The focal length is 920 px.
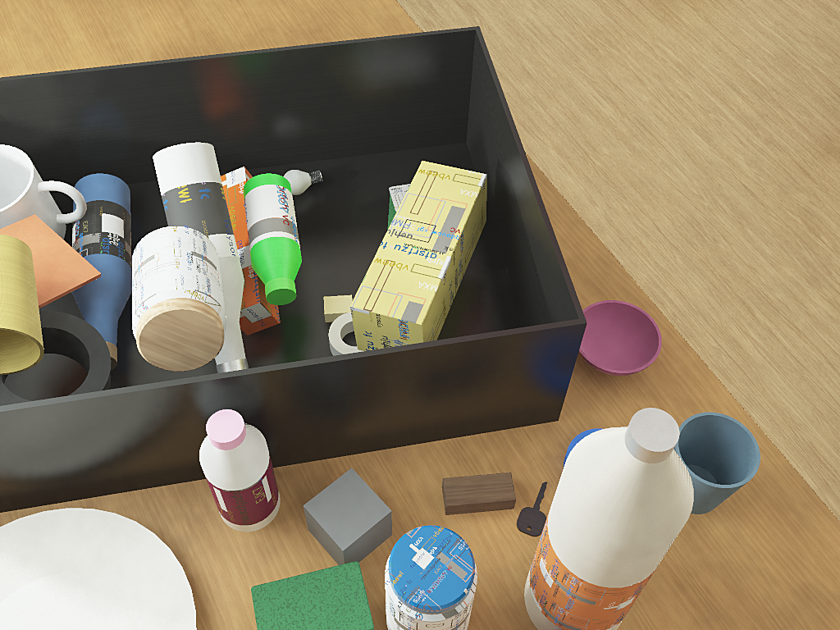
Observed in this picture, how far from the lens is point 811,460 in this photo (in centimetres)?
167.9

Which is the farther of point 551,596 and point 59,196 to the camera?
point 59,196

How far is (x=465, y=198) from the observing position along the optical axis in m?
0.911

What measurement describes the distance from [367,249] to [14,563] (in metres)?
0.472

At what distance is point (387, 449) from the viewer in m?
0.890

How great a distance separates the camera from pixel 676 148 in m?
2.139

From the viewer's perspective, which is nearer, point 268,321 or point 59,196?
point 268,321

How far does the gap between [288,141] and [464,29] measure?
24.2 cm

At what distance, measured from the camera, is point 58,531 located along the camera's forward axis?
0.818 m

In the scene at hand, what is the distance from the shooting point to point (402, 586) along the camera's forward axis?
0.683 meters

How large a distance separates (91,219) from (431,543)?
523 millimetres

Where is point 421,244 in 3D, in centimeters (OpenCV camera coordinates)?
(0.1, -6.8, 87.8)

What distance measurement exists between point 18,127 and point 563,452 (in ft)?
2.189

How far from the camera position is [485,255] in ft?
3.376

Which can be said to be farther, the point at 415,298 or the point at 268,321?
the point at 268,321

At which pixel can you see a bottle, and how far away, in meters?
(239,472), 0.751 meters

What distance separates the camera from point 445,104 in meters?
1.075

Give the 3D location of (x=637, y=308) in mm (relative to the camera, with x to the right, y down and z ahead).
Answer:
(227, -7, 959)
